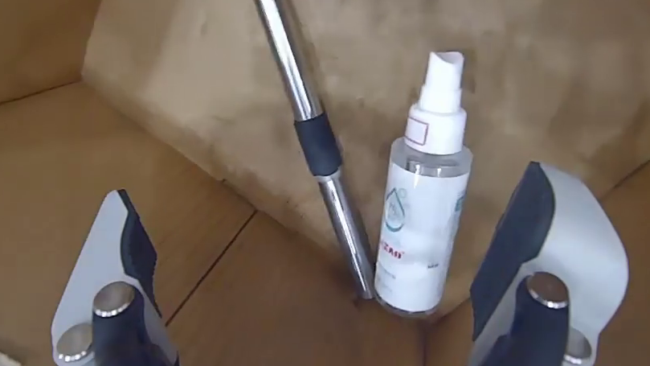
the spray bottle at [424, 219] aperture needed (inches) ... 1.6
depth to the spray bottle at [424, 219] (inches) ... 7.8
